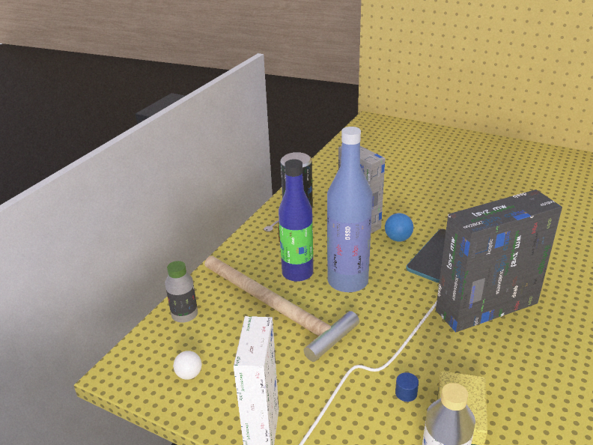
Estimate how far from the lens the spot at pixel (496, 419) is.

about 857 millimeters

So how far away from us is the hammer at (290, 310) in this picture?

about 1024 millimeters

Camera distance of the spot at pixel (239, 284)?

about 1094 millimeters

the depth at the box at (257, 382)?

about 726 millimeters

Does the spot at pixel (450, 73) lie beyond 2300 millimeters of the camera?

no

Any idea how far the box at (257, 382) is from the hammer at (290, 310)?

about 304 millimeters

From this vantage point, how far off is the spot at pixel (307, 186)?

about 1273 millimeters

